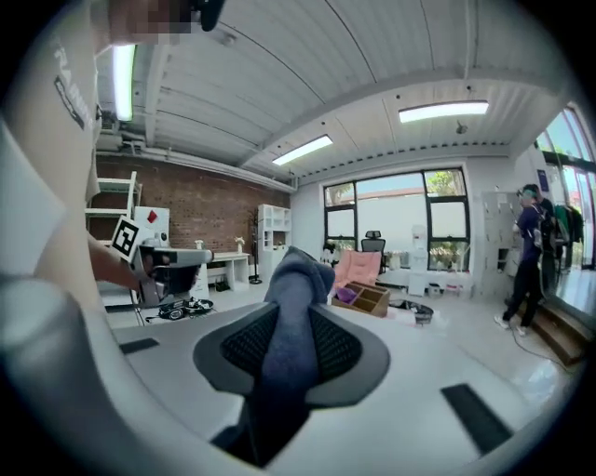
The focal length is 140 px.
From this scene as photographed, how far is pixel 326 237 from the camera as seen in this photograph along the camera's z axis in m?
4.131

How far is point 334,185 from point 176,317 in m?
4.589

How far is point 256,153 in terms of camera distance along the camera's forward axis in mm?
2544

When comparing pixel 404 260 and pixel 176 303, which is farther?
pixel 404 260

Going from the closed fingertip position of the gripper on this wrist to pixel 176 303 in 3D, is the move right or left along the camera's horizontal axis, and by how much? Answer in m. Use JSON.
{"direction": "left", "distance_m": 1.858}

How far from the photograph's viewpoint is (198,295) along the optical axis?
2072mm

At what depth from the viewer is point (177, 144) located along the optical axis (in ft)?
6.548

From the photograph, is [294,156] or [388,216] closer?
[294,156]

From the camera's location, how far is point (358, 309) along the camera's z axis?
1.543ft

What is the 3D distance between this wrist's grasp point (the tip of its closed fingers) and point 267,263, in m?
3.416

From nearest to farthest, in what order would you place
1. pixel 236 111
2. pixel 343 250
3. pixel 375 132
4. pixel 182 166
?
pixel 236 111, pixel 375 132, pixel 182 166, pixel 343 250

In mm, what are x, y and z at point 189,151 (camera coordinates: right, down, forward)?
(-2293, -1786, 2313)

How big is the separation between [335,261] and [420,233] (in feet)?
7.244

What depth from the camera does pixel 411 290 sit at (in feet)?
7.204

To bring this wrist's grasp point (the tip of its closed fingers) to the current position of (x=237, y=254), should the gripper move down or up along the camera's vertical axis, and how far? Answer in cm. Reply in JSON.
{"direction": "down", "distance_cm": 38.8}

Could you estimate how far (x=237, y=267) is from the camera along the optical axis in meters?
2.969

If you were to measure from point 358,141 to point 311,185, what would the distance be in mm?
2014

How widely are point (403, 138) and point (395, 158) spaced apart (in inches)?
24.57

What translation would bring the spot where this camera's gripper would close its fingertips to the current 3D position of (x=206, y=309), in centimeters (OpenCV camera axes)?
(-133.5, 107.8, 162.5)

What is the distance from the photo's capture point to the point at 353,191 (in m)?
3.600

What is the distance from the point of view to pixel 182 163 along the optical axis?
6.728 ft

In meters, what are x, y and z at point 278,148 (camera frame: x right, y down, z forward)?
(-0.359, -1.801, 2.658)

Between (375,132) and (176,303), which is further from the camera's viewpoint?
(375,132)

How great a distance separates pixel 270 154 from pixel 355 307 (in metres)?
3.302

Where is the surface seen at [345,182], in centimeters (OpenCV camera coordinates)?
(140.0, -146.5, 374.4)

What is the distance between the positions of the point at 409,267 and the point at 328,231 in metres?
2.360

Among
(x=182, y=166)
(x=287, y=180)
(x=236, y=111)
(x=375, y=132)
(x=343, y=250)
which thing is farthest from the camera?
(x=287, y=180)
